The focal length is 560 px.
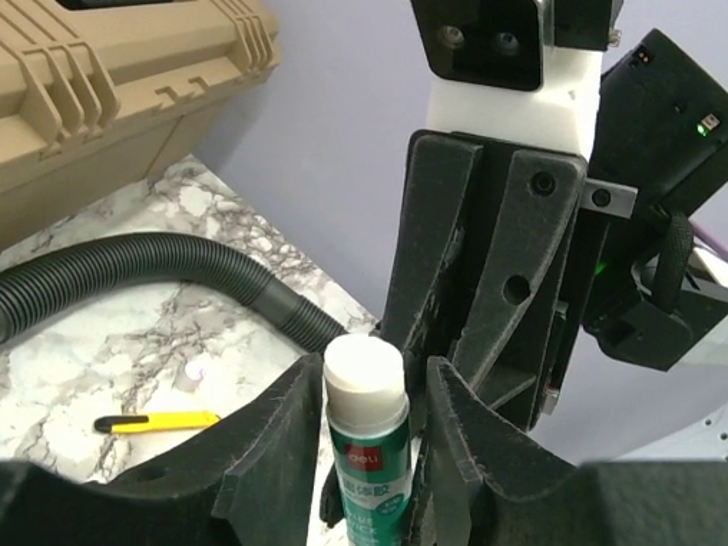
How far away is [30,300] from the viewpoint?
1.415 ft

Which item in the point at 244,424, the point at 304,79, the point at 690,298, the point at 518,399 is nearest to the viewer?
the point at 244,424

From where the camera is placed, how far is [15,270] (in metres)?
0.440

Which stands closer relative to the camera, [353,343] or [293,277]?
[353,343]

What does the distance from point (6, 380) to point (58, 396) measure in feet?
0.118

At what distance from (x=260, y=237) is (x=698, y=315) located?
556mm

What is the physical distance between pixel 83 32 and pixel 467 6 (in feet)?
0.988

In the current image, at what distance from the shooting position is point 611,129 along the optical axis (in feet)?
0.771

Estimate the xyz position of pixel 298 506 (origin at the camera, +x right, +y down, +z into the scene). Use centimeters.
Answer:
(-1.4, 5.1, 12.0)

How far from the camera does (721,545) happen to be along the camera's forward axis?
1.12 inches

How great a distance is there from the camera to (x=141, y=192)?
0.647m

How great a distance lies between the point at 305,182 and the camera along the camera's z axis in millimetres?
761

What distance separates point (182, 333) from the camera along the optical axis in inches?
21.87

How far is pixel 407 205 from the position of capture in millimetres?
188

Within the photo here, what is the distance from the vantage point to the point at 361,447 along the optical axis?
0.127 meters

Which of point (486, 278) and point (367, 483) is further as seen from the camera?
point (486, 278)

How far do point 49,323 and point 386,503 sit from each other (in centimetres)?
42.7

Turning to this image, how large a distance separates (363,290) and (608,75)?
59.4 cm

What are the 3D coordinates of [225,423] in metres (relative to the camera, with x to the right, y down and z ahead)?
(-0.024, 0.026, 0.098)

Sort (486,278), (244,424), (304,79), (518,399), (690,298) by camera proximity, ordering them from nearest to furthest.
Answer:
(244,424), (486,278), (518,399), (690,298), (304,79)

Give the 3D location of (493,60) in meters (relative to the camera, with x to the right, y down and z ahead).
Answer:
(0.042, -0.068, 0.181)

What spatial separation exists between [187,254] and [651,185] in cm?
44.8

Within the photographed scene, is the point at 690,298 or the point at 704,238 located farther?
the point at 704,238
